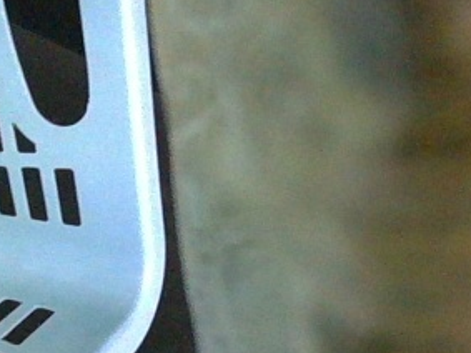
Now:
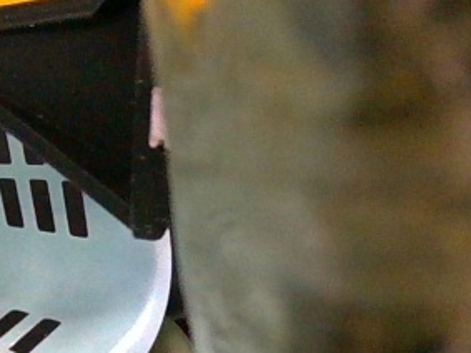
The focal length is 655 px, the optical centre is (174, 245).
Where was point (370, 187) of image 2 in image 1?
moved
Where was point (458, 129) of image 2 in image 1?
moved
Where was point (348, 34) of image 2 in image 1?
moved
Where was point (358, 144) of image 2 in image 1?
moved
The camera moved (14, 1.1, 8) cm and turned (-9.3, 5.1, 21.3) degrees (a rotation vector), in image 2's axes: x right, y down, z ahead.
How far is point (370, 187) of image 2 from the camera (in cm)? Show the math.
Match in image 1: it moved, so can't triangulate
Depth by eye ~ 6.3 cm
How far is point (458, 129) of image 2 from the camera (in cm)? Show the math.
Match in image 1: it moved, so can't triangulate
Depth by eye ~ 6.0 cm
